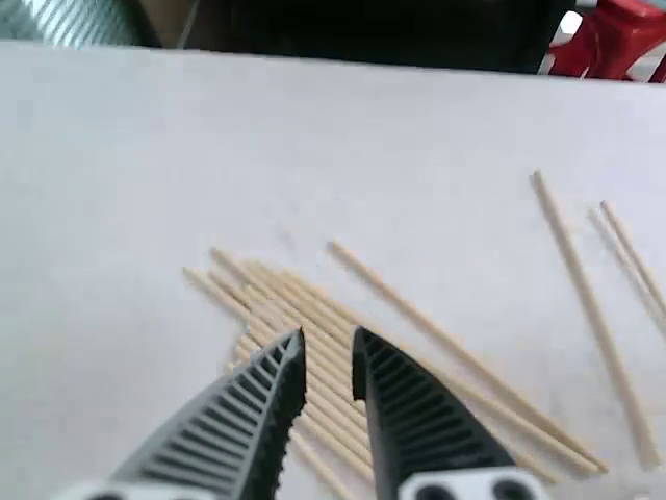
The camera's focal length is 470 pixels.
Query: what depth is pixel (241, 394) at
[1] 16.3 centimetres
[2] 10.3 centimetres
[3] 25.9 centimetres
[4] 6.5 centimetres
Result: 2
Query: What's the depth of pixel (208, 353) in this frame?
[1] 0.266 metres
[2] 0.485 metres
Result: 1
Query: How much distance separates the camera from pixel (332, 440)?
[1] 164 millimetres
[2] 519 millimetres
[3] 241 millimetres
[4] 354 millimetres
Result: 3
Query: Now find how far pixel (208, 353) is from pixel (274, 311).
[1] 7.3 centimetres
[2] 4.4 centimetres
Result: 2
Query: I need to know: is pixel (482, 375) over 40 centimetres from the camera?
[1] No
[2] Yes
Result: 1
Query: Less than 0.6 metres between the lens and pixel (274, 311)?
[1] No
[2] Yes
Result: 2
